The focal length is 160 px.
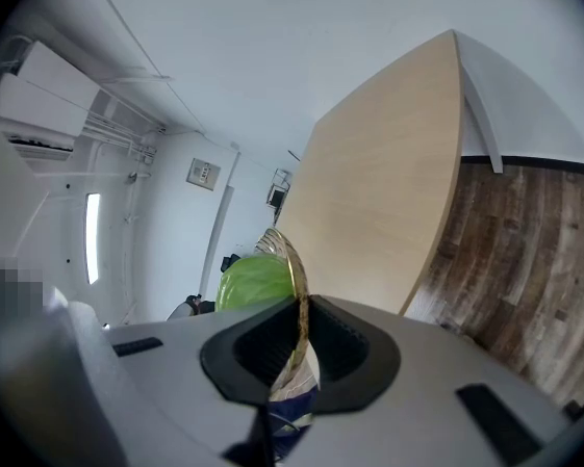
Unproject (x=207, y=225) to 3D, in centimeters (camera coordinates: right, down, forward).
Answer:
(-170.9, -15.3, 300.0)

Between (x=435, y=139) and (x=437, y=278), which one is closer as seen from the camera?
(x=435, y=139)

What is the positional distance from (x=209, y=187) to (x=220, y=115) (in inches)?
64.10

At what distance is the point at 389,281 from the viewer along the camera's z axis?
0.25m

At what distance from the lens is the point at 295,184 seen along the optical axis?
1.02 metres

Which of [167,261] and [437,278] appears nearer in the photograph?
[437,278]

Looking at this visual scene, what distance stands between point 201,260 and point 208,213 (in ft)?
3.38

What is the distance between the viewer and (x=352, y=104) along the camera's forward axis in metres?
0.57

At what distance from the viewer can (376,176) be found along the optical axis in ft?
1.14

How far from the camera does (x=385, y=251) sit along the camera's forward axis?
274 mm

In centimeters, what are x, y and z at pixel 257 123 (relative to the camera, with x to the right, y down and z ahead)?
(-37.5, -114.3, 140.9)

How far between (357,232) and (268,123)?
1521 millimetres

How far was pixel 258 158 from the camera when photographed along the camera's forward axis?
2804 millimetres

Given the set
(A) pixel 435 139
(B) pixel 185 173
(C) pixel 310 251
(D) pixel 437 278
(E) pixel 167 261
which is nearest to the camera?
(A) pixel 435 139

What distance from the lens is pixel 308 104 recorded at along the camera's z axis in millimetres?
856

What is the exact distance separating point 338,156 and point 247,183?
276.1cm

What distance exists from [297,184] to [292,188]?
3.67 inches

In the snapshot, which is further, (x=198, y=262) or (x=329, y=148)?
(x=198, y=262)

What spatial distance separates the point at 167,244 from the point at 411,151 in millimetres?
3963

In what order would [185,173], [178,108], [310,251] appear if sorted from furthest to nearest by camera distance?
[185,173]
[178,108]
[310,251]

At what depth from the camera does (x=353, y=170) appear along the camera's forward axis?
0.45 m

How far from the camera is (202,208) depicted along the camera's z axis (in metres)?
2.90

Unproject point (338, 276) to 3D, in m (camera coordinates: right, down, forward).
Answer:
(0.117, 0.109, 0.381)
